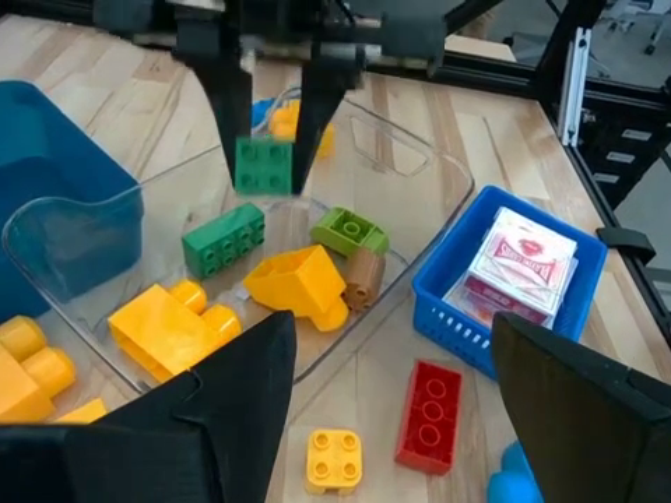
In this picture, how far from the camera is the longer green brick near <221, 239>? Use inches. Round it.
14 inches

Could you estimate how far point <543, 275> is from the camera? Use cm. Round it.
33 centimeters

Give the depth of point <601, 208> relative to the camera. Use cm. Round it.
49 centimeters

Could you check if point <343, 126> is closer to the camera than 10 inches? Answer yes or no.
no

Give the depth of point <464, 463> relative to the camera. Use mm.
287 millimeters

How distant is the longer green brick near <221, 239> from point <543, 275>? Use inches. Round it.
10 inches

